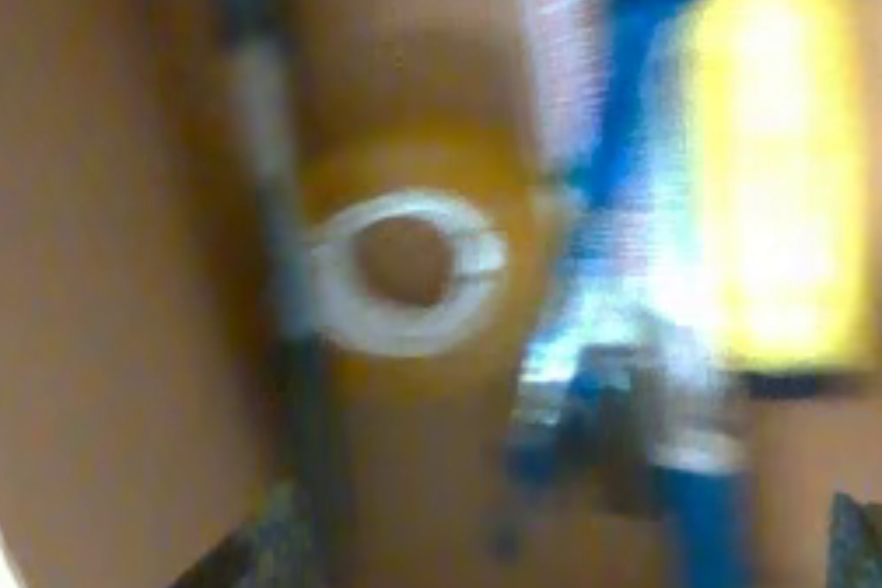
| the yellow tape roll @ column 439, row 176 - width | 47 millimetres |
